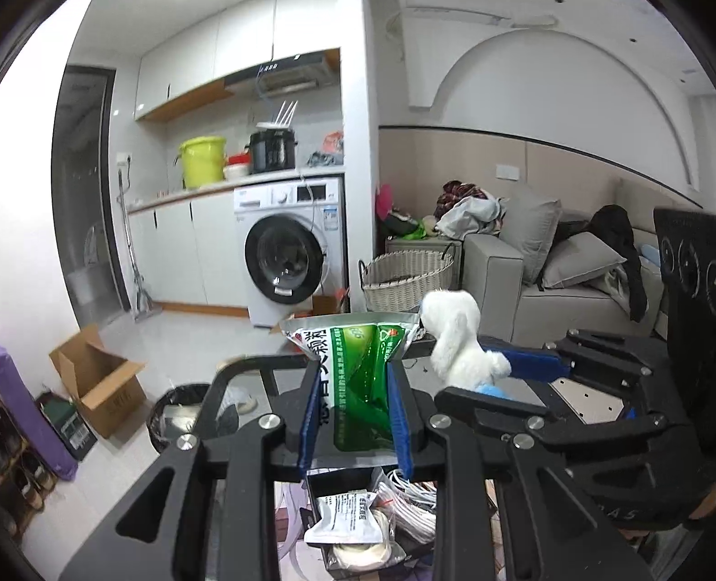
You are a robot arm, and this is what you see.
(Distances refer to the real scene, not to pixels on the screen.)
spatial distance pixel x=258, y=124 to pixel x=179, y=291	127.3 cm
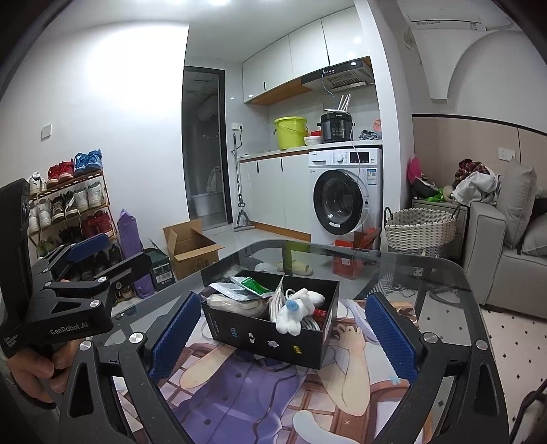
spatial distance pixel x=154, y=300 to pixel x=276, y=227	186.6 cm
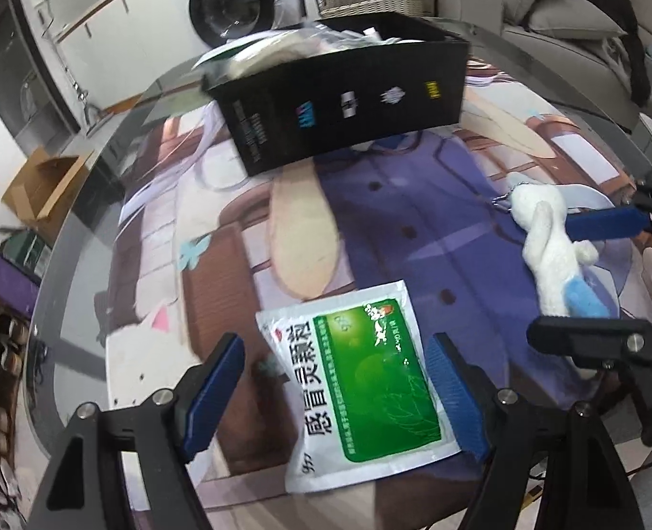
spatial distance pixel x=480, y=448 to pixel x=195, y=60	66.0 cm
